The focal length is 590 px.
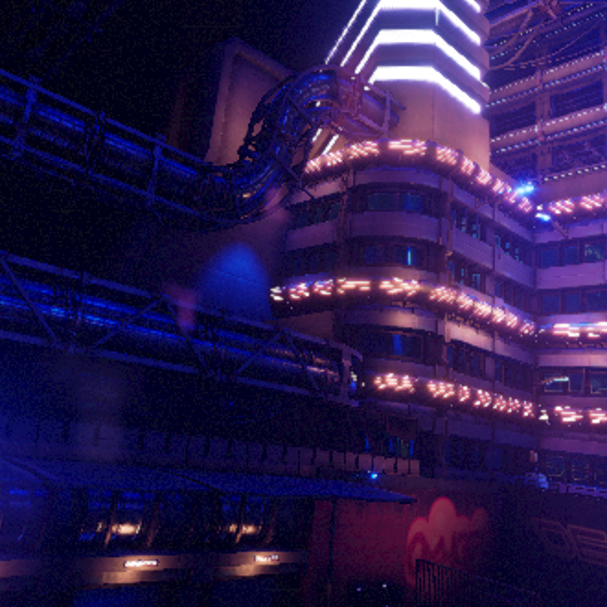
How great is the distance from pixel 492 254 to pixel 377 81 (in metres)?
12.0

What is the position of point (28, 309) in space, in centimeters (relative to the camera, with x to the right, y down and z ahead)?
(-711, 14, 1454)

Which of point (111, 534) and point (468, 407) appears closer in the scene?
point (111, 534)

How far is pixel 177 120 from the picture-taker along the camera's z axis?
36.1 meters

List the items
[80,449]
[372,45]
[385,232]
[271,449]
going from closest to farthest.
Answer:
[80,449] → [271,449] → [385,232] → [372,45]

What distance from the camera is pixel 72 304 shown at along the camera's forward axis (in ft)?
53.3

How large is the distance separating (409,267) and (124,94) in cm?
3593

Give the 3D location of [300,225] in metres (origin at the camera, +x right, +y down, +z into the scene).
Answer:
(-0.30, -4.92, 36.07)

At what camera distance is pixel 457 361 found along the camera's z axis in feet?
106

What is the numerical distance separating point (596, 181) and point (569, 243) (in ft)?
14.0

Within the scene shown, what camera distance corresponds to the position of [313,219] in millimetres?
35225

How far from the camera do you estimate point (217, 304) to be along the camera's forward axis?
32.0 metres

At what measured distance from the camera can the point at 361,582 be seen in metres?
24.7

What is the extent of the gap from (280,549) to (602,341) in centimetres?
2305

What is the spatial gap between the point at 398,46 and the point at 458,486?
24.4m

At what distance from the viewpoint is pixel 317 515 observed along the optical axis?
23.2m

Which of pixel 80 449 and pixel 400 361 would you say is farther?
pixel 400 361

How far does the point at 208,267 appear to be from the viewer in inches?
1250

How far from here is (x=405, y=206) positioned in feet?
105

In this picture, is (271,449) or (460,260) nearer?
(271,449)

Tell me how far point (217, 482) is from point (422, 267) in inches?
741

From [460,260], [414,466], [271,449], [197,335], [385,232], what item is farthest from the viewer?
[460,260]

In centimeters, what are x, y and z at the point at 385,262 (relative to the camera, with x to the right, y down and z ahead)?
(413, -230, 3139)
